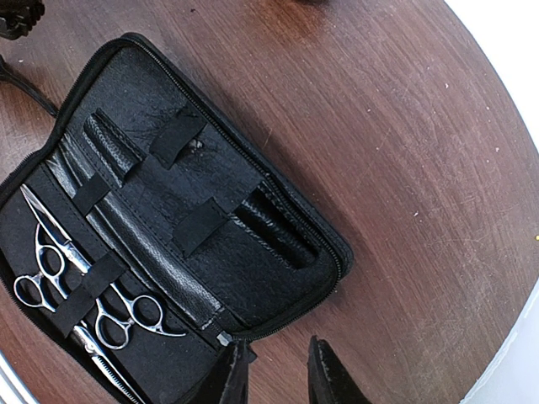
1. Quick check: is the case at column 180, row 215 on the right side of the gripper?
no
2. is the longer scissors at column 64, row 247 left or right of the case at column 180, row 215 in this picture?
left
